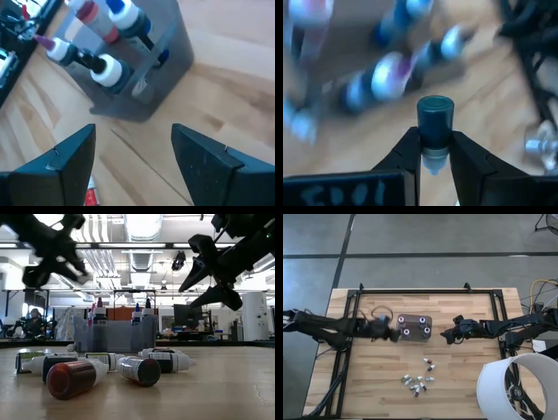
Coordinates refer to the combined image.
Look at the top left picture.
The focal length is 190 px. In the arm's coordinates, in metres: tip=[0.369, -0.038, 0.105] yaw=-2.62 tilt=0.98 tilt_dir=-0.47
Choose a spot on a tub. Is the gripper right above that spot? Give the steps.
Tub: pixel (158, 68)
Spot straight below the gripper: (202, 155)
Error right in the image ≈ -0.011 m
Error up in the image ≈ 0.081 m
Image right, in the arm's axes = (cos(yaw), sin(yaw)) = (cos(-2.62), sin(-2.62)) = (-0.867, -0.498)
Image up, in the arm's axes = (-sin(yaw), cos(yaw)) = (0.498, -0.867)
Move = error right × image right + error up × image up = -0.011 × (-0.867, -0.498) + 0.081 × (0.498, -0.867) = (0.050, -0.065) m
Target = tip + move = (0.369, -0.038) + (0.050, -0.065) = (0.419, -0.103) m
Distance to move = √(0.050² + (-0.065)²) = 0.082 m
Lined up (within 0.02 m)? 0.082 ≥ 0.02, so no
